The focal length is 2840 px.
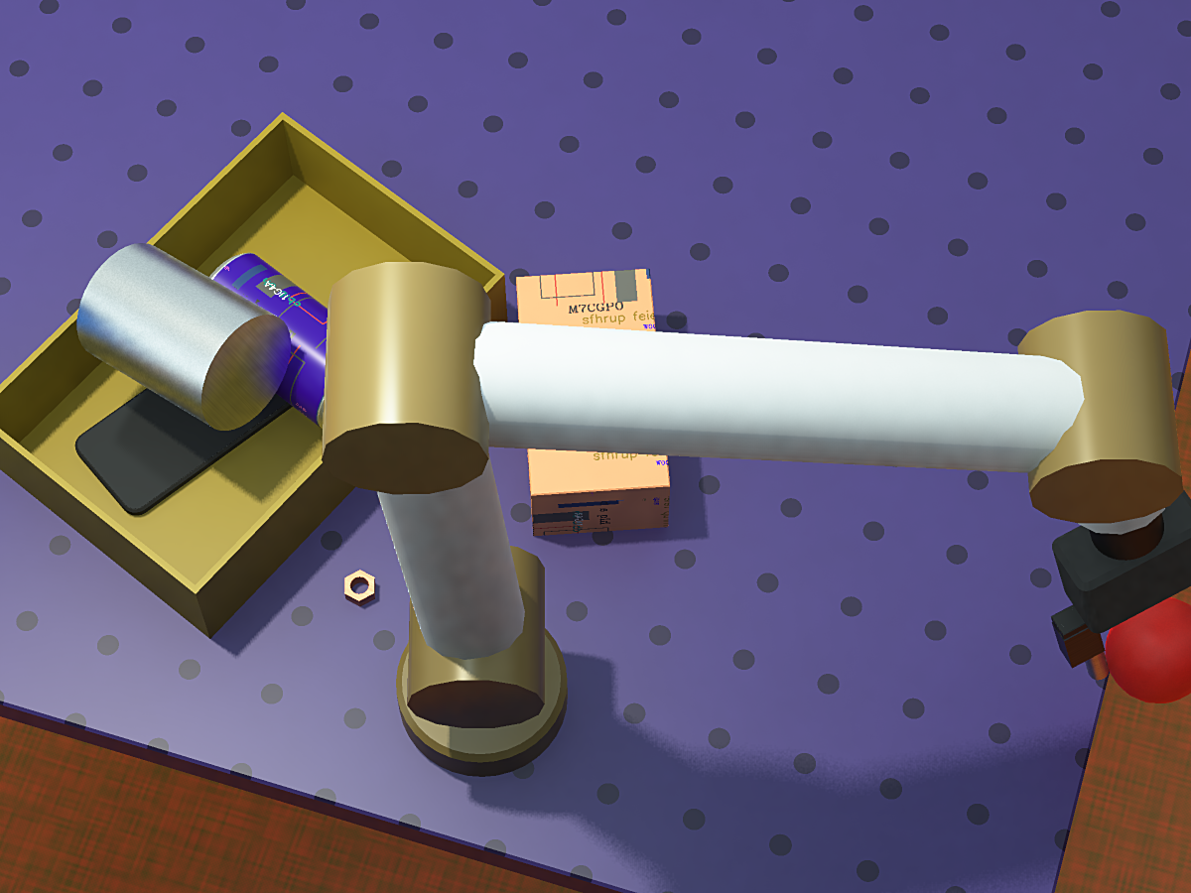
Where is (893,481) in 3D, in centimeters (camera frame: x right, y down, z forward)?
(20.0, 2.4, 190.1)

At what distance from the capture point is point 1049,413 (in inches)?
59.52

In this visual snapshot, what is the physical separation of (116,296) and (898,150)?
57.0cm

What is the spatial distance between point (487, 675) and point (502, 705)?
0.044m

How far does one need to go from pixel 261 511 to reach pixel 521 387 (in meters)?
0.512

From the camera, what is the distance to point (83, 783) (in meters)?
2.475

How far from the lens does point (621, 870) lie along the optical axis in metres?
1.783

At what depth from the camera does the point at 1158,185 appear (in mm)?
2003

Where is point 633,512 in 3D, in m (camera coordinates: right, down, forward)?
(0.025, 0.043, 1.861)

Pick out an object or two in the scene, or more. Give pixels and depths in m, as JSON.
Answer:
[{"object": "nut", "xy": [358, 579], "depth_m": 1.865}]

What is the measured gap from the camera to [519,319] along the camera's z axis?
1.883m

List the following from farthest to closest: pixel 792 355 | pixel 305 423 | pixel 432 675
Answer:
pixel 305 423
pixel 432 675
pixel 792 355

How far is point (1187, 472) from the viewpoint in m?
2.605

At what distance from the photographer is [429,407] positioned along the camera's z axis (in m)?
1.382

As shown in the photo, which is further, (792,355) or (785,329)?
(785,329)

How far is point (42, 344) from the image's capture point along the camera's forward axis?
186.4 cm

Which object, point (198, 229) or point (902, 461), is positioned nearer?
point (902, 461)

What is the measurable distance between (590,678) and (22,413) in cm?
41.9
